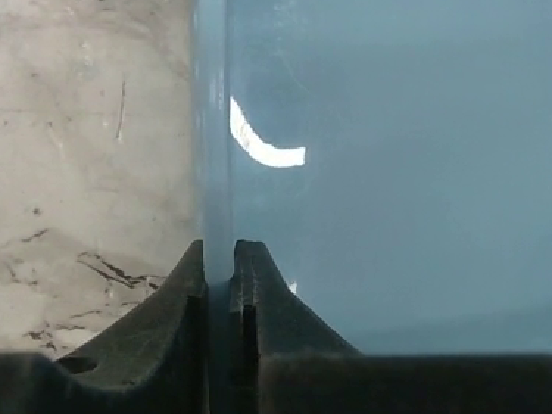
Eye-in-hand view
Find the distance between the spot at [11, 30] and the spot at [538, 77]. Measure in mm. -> 182 millimetres
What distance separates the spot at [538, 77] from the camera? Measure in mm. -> 213 millimetres
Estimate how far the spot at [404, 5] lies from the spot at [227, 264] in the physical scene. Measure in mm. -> 124 millimetres
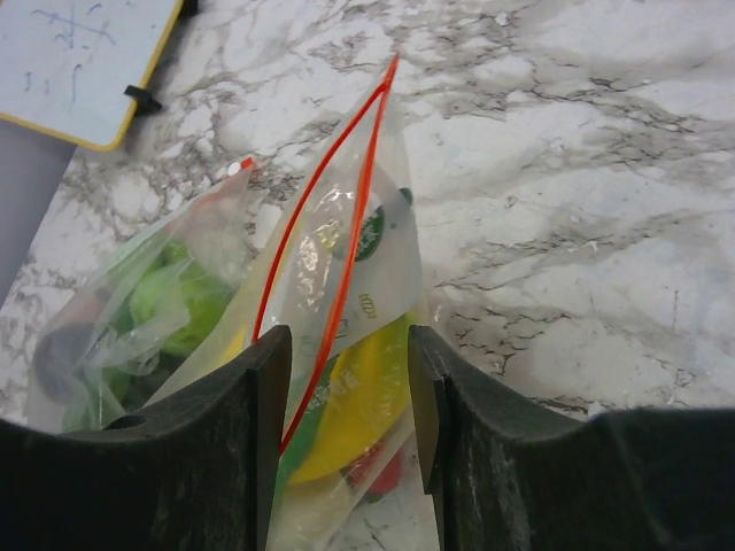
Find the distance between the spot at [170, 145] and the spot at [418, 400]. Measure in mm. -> 501 millimetres
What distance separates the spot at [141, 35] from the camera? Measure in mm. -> 547 millimetres
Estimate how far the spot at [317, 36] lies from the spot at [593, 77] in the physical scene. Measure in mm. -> 271 millimetres
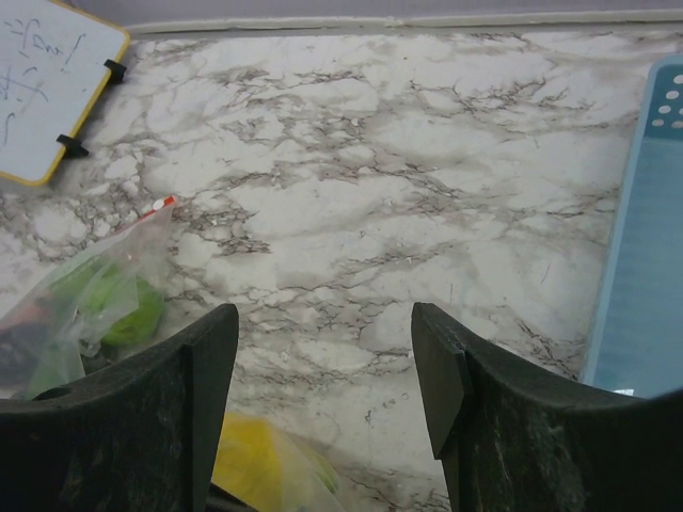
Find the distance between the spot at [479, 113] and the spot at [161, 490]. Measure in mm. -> 462 millimetres
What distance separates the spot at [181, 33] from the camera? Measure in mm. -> 687 millimetres
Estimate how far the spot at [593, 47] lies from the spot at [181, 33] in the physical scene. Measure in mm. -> 605 millimetres
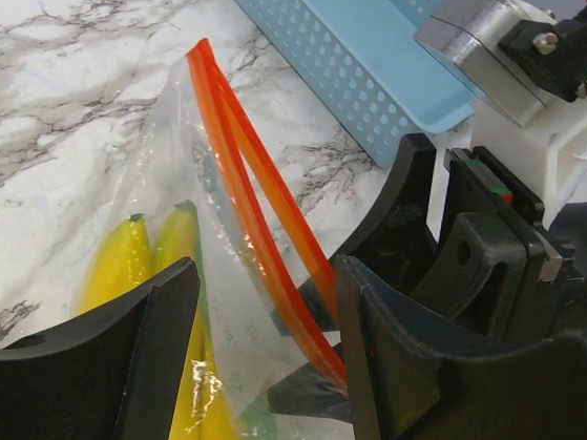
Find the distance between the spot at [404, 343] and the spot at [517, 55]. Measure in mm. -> 94 millimetres
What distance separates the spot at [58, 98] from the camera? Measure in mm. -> 351 millimetres
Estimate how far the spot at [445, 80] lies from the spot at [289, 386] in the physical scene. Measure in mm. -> 436 millimetres
